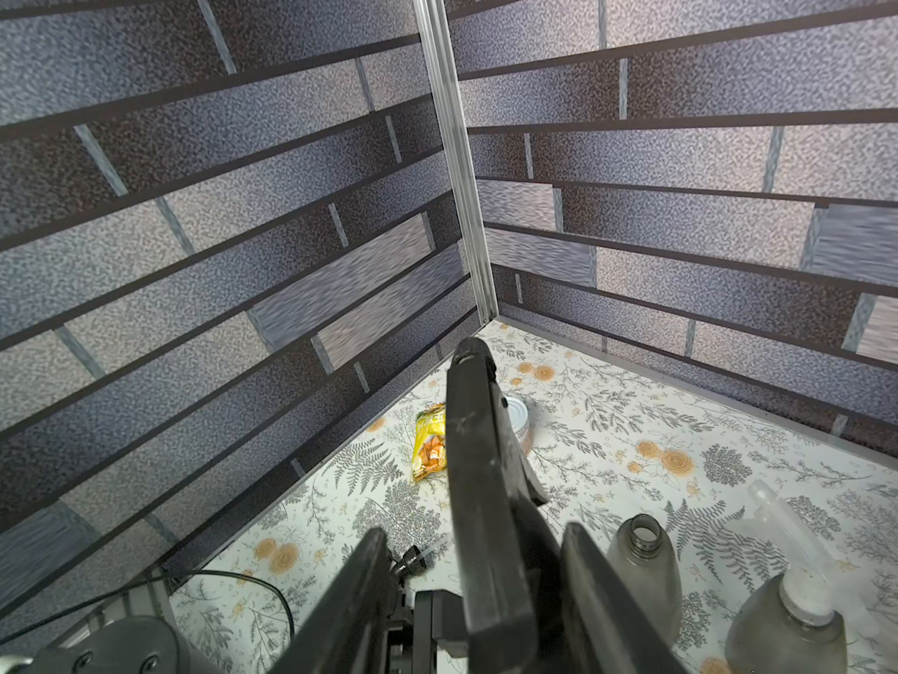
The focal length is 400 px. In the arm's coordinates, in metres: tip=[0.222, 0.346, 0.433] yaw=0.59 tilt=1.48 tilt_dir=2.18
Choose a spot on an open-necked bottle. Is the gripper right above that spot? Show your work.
Open-necked bottle: pixel (644, 568)
Going straight down, the gripper lands at: (472, 548)
Error right in the image: about 0.100 m
Error up in the image: about 0.139 m (measured in the arm's xy plane; from this camera angle, the point appears below the landing spot)
Image right, in the arm's axes = (cos(yaw), sin(yaw)) = (cos(0.59), sin(0.59)) = (0.831, 0.556)
Image up, in the arm's axes = (-sin(yaw), cos(yaw)) = (-0.556, 0.831)
Move = error right * image right + error up * image up = 0.100 * (0.831, 0.556) + 0.139 * (-0.556, 0.831) = (0.006, 0.171) m
New position = tip + move = (0.222, 0.346) + (0.006, 0.171) = (0.228, 0.517) m
Distance to move = sqrt(0.006^2 + 0.171^2) = 0.171 m
Lined up (within 0.02 m)? 0.171 >= 0.02, so no
